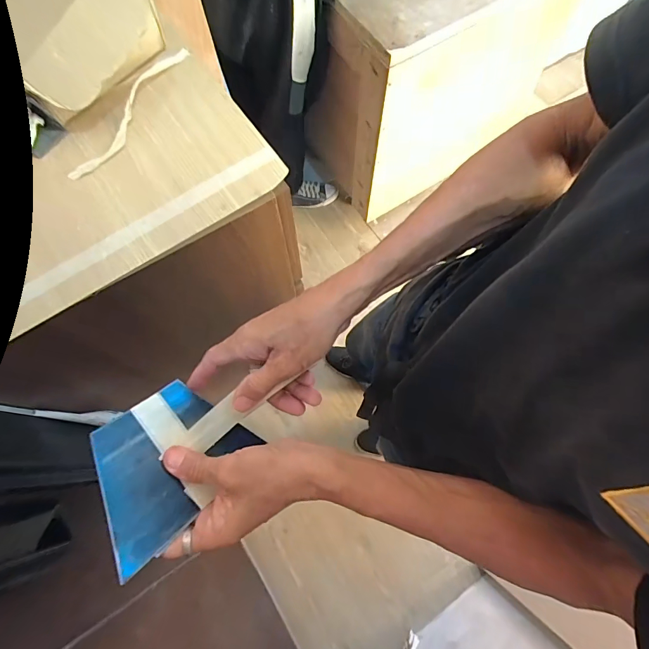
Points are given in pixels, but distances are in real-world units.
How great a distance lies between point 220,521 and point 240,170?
16.77 inches

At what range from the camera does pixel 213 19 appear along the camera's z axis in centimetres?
86.2

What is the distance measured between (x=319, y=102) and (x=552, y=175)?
106.0 centimetres

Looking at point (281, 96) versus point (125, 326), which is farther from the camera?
point (281, 96)

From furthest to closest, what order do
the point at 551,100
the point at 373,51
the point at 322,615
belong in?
the point at 551,100 > the point at 322,615 > the point at 373,51

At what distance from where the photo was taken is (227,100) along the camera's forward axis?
0.552m

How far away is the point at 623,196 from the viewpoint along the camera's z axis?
184 mm

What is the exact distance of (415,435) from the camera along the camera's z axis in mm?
393

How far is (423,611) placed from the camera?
1.249 m

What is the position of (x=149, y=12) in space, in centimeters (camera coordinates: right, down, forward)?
(-23.8, -42.4, 52.4)

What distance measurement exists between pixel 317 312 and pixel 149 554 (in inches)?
8.51

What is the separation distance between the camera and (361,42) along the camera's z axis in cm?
88.5

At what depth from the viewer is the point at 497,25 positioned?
1.004 metres

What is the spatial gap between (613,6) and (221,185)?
2.011m

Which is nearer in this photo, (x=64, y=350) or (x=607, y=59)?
(x=607, y=59)

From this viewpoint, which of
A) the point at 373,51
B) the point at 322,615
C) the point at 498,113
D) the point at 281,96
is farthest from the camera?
the point at 498,113

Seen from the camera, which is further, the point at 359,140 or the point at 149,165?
the point at 359,140

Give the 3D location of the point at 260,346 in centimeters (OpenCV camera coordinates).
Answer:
(-5.2, 1.8, 31.3)

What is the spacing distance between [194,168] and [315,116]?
86.2cm

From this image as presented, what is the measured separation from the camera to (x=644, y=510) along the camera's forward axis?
0.169 metres

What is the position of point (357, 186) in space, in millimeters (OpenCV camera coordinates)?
(117, -487, 1358)

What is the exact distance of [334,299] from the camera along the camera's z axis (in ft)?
0.994

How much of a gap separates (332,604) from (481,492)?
1.200m
